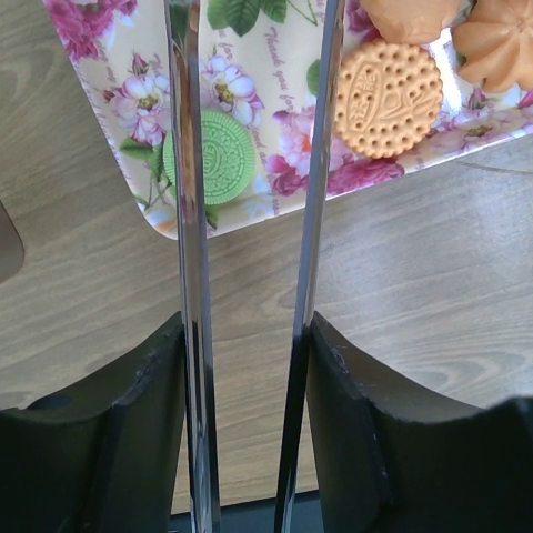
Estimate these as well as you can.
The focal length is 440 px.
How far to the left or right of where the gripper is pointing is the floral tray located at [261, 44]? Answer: Roughly 0.7cm to the right for the floral tray.
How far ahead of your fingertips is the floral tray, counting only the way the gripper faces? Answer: Close to 11.6cm.
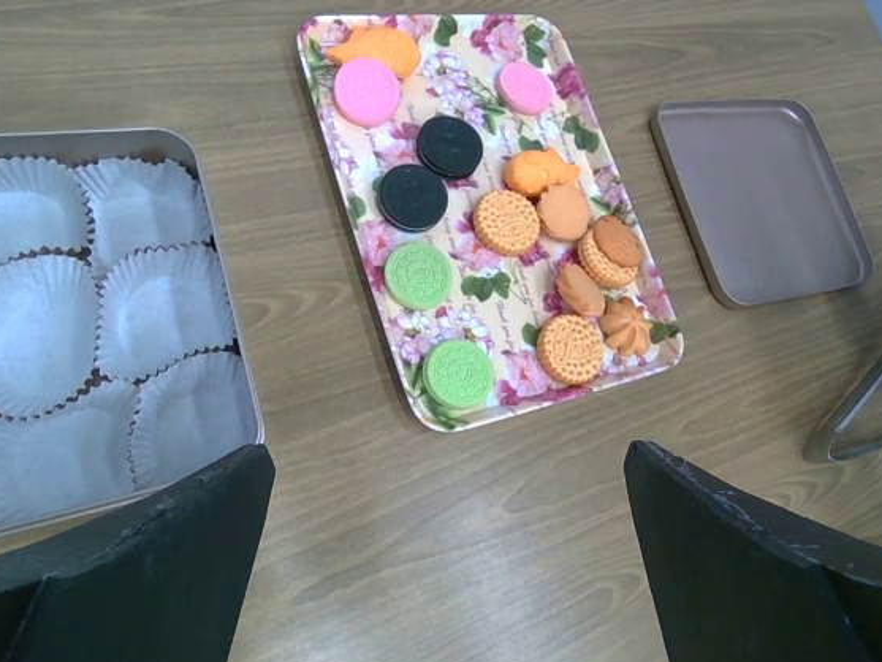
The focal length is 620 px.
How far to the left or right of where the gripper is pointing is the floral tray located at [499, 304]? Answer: Roughly 3.3cm to the right for the floral tray.
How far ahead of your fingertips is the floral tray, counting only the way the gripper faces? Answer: Close to 22.4cm.
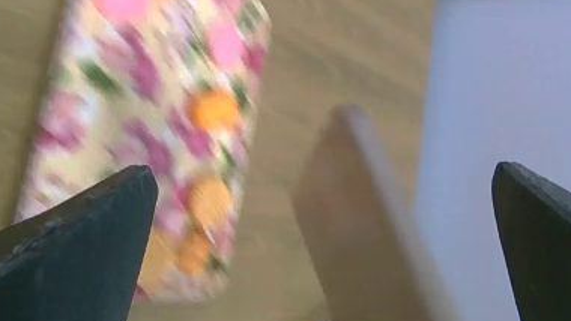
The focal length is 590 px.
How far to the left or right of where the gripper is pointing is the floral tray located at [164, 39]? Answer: Roughly 14.0cm to the left for the floral tray.
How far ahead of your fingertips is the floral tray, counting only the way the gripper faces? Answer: Close to 29.2cm.
